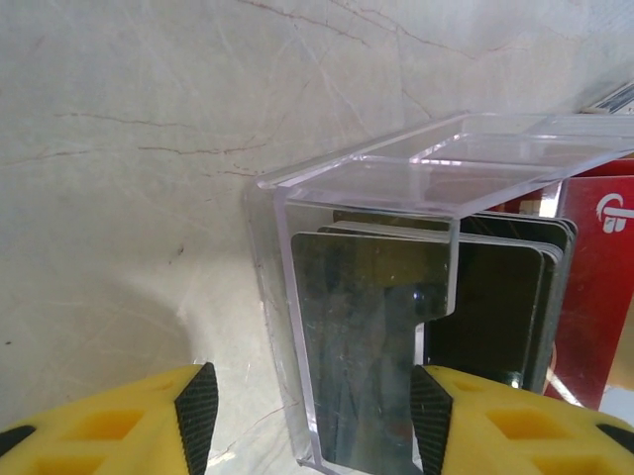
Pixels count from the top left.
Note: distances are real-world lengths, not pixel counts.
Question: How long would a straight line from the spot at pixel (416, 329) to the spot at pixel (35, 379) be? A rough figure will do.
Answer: 8 centimetres

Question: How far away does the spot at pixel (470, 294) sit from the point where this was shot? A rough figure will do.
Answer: 8 centimetres

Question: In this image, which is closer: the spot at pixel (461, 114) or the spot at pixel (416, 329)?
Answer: The spot at pixel (416, 329)

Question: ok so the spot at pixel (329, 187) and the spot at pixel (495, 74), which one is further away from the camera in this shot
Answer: The spot at pixel (495, 74)

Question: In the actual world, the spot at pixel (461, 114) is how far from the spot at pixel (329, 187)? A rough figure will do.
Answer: 8 centimetres

